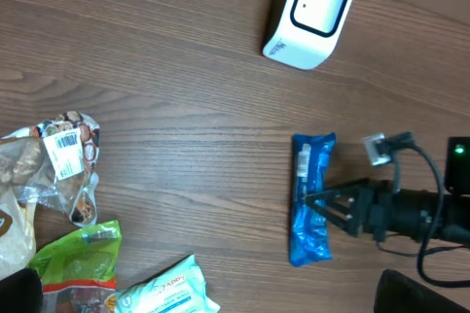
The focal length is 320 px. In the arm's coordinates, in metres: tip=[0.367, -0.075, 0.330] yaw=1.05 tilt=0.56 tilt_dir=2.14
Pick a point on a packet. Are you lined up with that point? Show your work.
Packet: pixel (164, 304)
Spot straight below the gripper: (131, 209)
Offset right in the image ≈ 0.042 m
Offset up in the image ≈ -0.120 m
Image right, in the arm's axes = (cos(yaw), sin(yaw)) = (cos(1.05), sin(1.05)) = (0.498, 0.867)
Image up, in the arm's axes = (-sin(yaw), cos(yaw)) = (-0.867, 0.498)
Move = offset right × image right + offset up × image up = 0.042 × (0.498, 0.867) + (-0.120) × (-0.867, 0.498) = (0.125, -0.023) m
Goal = tip + move = (0.367, -0.075) + (0.125, -0.023) = (0.492, -0.098) m
Distance to move = √(0.125² + (-0.023)²) = 0.127 m
Lined up (within 0.02 m)? 0.127 ≥ 0.02, so no
